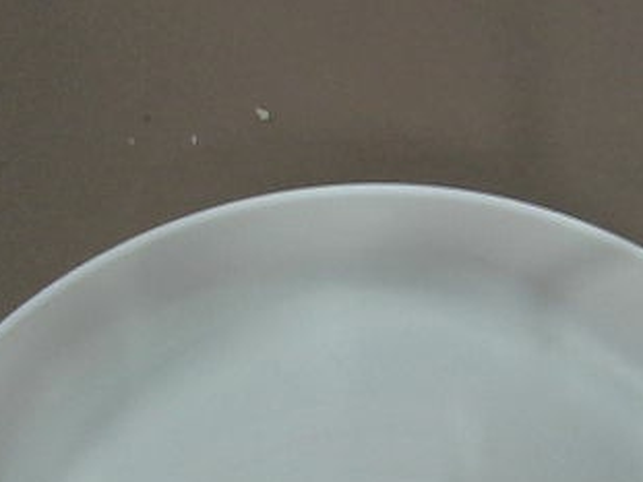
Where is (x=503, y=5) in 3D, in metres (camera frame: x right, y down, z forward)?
(0.033, -0.043, 0.184)

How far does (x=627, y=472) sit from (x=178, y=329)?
81mm

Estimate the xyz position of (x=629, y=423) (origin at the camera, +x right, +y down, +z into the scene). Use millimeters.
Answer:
(53, 31, 169)

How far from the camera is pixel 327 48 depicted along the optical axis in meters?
0.187

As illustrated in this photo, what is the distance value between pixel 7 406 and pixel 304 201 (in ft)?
0.196

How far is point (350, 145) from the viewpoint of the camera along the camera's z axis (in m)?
0.185

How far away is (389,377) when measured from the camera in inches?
6.88

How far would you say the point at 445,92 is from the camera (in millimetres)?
184

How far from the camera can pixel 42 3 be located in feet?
0.638

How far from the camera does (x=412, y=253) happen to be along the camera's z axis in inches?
6.76

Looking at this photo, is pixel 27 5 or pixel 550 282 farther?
pixel 27 5

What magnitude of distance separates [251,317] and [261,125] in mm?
36

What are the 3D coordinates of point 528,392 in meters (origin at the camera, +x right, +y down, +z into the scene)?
(0.036, 0.026, 0.172)

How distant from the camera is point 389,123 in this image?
18.4 centimetres

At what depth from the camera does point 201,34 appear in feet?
0.624

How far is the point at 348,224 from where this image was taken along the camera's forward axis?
170 millimetres

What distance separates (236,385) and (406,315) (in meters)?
0.032

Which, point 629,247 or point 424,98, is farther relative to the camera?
point 424,98

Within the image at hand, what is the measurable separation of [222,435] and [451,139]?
0.217 feet
